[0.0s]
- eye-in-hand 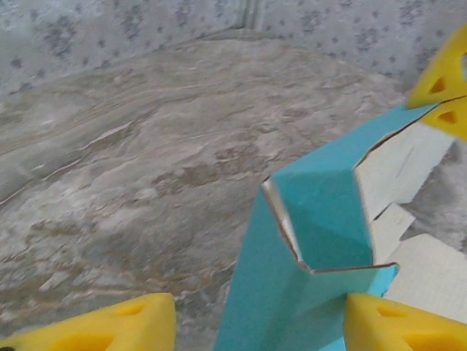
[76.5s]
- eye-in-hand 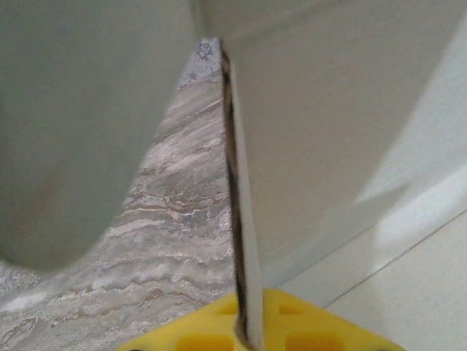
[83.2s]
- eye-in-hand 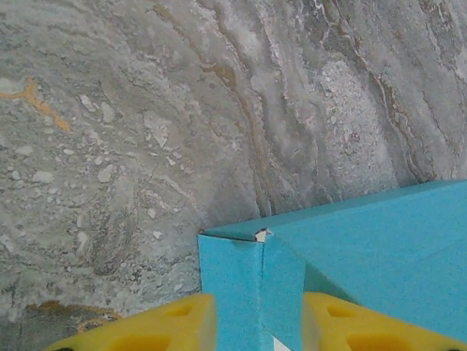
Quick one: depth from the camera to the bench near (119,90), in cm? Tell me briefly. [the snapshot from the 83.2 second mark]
That's 10.7 cm.
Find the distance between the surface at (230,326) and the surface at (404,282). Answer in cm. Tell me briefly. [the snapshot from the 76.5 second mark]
I'd say 11.8 cm.
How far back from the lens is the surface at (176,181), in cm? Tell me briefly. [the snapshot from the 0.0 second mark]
Roughly 31.1 cm.
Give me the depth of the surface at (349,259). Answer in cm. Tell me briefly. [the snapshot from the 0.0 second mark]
Maybe 9.6 cm.
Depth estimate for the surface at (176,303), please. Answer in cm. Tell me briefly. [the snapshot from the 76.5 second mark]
About 19.9 cm from the camera.
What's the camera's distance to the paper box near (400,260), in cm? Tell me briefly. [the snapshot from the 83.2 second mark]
Close to 12.6 cm.
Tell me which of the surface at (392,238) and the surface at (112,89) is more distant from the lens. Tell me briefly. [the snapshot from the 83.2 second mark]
It's the surface at (392,238).
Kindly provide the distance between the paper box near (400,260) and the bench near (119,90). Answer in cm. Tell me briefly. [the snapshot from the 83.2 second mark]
Roughly 10.8 cm in a straight line.
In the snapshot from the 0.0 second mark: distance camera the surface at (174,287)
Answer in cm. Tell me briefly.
Somewhere near 22.9 cm.
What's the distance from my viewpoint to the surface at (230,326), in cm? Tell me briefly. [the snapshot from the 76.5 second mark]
Approximately 7.2 cm.
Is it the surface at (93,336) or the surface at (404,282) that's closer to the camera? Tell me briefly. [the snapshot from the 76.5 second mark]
The surface at (404,282) sits closer.
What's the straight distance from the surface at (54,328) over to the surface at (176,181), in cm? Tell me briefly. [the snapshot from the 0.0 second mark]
24.1 cm or so.
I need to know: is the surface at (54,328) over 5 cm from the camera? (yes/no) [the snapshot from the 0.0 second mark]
Yes
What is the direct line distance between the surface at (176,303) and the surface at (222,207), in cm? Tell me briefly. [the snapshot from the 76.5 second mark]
About 7.6 cm, straight-line.
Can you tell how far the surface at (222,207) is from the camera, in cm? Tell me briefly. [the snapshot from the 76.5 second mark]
Somewhere near 25.4 cm.
